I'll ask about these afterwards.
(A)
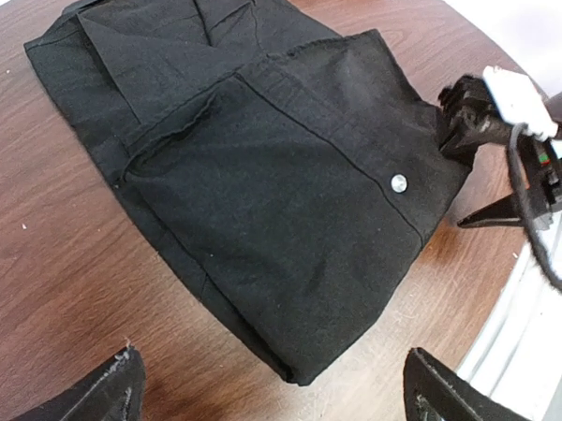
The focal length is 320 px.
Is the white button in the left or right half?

Right

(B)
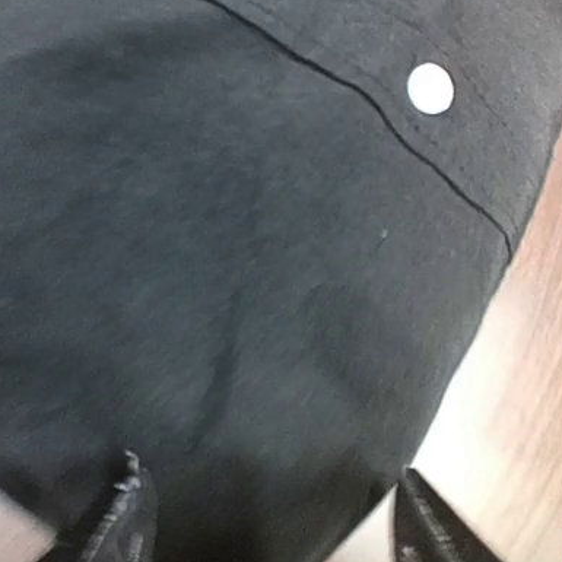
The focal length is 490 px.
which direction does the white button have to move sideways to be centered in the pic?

Left

